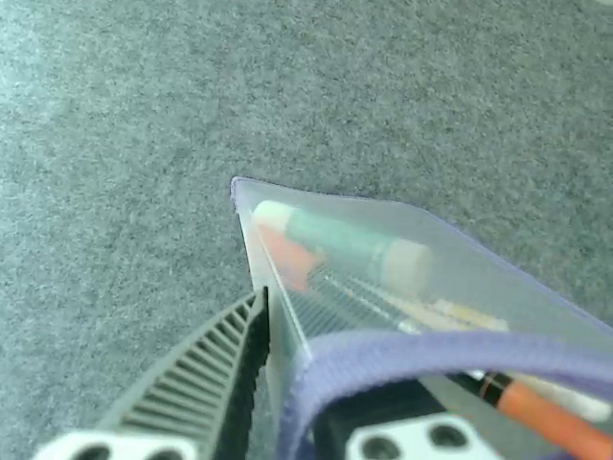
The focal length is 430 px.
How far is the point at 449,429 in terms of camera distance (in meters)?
0.07

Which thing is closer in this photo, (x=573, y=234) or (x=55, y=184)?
(x=55, y=184)

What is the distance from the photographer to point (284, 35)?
1.038ft

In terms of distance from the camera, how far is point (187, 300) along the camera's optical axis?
0.26 meters

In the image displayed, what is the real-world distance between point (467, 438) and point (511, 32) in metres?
0.39

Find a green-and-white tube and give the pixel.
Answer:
(344,244)

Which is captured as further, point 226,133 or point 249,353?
point 226,133

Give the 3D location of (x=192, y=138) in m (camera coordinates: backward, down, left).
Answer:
(-0.282, -0.060, 0.073)

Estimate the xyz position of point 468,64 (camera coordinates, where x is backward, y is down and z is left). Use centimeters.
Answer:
(-35.0, -13.3, -13.2)

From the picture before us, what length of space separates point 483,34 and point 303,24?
6.09 inches

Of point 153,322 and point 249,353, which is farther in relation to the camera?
point 153,322

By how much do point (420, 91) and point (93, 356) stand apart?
0.29 meters

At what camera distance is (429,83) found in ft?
1.10

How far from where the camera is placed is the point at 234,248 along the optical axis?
27.1 centimetres

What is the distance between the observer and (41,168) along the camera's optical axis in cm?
25.6

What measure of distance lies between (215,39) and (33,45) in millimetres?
114

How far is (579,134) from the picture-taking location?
0.36m

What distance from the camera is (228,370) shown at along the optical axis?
0.10m

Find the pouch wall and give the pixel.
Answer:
(287, 287)
